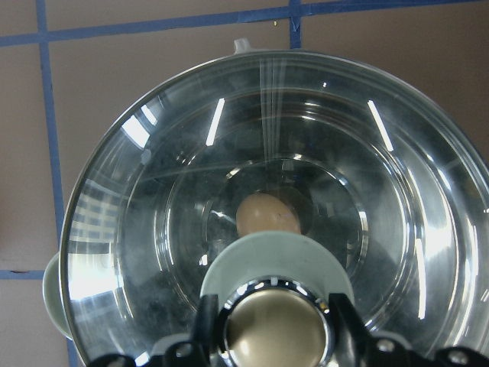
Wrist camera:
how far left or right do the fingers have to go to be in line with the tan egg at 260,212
left: 0.2 cm
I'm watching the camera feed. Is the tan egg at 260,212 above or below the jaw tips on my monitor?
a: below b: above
b
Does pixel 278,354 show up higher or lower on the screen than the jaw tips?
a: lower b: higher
a
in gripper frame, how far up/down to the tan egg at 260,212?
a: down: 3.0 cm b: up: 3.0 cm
b
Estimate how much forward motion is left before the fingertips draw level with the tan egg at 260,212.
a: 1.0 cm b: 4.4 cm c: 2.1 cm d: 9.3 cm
d
